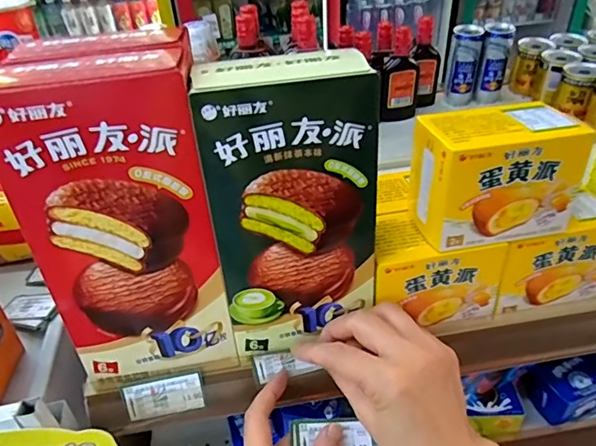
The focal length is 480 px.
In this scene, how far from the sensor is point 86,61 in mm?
280

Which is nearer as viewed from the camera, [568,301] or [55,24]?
[568,301]

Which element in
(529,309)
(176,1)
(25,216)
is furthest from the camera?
(176,1)

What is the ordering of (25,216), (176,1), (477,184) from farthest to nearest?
1. (176,1)
2. (477,184)
3. (25,216)

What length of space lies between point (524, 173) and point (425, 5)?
2.248m

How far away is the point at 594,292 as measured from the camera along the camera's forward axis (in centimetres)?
42.2

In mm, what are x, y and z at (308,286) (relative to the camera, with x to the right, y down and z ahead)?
(8, 47, 351)

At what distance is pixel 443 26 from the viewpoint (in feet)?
7.593

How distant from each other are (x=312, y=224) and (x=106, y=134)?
140mm

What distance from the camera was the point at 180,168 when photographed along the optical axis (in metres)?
0.289

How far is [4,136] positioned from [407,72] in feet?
2.188

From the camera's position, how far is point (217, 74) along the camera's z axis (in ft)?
0.934

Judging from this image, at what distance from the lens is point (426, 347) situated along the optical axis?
325mm

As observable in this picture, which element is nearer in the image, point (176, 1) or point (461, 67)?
point (461, 67)

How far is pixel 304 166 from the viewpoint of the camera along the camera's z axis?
0.298m

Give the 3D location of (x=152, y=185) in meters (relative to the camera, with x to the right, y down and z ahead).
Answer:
(-0.090, -0.023, 0.291)

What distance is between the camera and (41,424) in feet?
1.028

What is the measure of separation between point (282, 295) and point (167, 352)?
10.0 cm

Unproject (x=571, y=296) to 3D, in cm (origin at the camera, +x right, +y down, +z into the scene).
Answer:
(24.2, 6.5, 42.4)

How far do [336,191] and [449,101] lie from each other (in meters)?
0.659

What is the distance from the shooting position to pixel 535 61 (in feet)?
2.758
